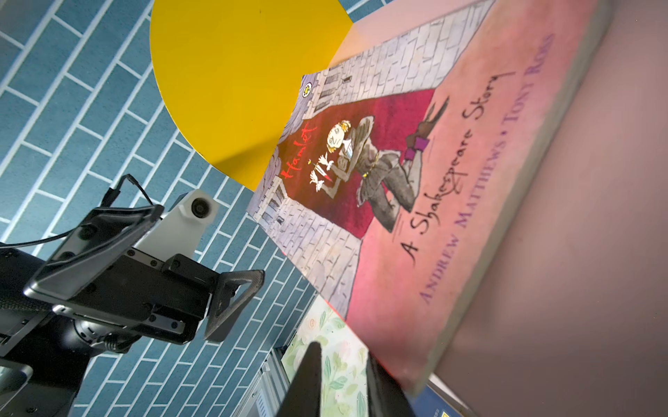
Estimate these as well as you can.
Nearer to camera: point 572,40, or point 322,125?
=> point 572,40
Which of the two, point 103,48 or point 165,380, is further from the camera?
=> point 165,380
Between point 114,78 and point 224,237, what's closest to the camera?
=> point 114,78
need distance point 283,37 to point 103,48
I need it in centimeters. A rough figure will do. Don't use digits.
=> forty-one centimetres
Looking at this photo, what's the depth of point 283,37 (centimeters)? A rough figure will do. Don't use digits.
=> twenty-two centimetres
